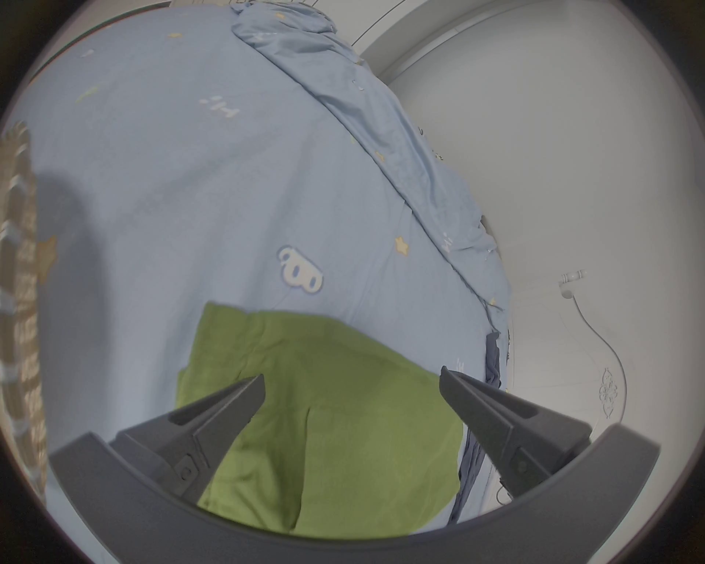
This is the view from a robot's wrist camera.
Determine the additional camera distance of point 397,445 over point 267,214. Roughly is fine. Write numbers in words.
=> twenty-six millimetres
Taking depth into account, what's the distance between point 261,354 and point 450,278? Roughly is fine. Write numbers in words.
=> four hundred thirty-two millimetres
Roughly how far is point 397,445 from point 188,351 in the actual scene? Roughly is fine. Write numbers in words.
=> two hundred fifty-one millimetres
